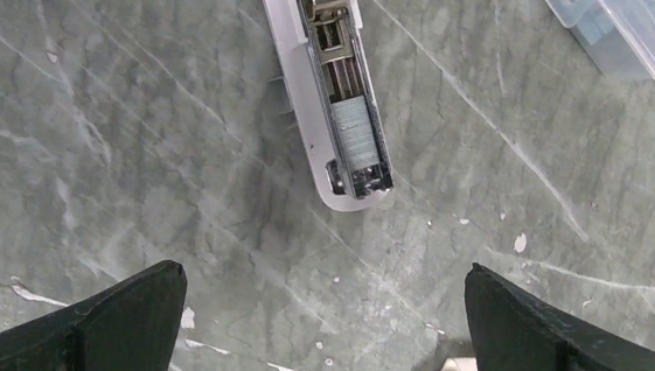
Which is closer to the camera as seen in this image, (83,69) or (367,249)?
(83,69)

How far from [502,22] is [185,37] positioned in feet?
0.402

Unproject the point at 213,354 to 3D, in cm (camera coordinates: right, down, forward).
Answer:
(-4.6, 6.8, 20.0)

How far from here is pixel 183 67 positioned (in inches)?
7.28

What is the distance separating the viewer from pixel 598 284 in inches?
8.84

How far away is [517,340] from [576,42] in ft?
0.505

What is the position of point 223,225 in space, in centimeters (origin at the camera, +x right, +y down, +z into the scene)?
(-4.0, 1.6, 19.4)

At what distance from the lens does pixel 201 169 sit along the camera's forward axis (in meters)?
0.190

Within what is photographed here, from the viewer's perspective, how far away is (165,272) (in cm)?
13.4

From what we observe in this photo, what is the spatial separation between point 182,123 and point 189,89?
12mm

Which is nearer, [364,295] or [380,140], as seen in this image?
[380,140]

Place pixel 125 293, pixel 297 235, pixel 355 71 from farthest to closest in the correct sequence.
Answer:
pixel 297 235
pixel 355 71
pixel 125 293

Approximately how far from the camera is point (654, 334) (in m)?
0.233

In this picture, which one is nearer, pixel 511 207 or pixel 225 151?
pixel 225 151

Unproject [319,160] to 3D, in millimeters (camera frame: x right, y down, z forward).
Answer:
(-3, -9, 188)

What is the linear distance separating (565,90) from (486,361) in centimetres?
13.6

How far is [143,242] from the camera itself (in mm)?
190

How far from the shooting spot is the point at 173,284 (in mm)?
141

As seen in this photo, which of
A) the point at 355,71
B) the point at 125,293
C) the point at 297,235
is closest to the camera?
the point at 125,293

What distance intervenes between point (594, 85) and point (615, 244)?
2.85 inches

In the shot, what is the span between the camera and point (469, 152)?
0.206 metres

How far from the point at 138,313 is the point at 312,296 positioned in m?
0.096

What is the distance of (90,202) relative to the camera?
18.5cm
